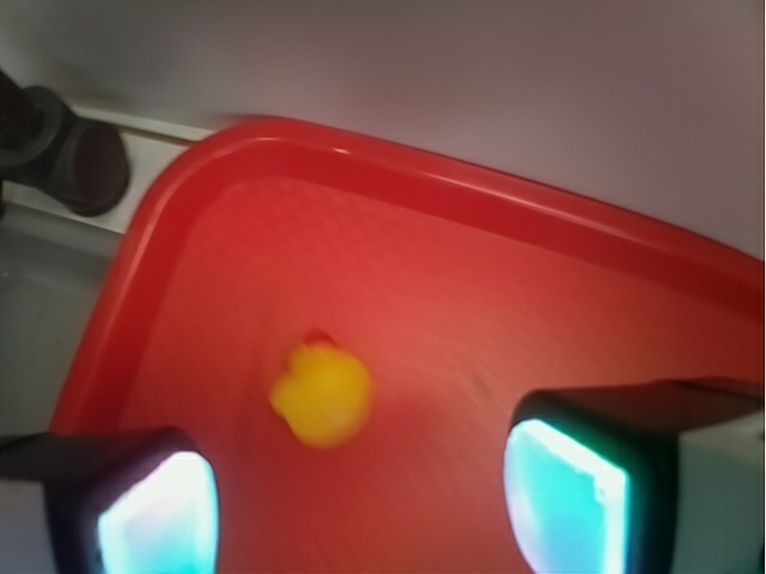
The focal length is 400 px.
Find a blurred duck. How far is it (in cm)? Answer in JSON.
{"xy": [320, 392], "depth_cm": 12.9}
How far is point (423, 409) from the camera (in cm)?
15.1
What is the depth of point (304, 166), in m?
0.168
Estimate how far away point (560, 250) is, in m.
0.164
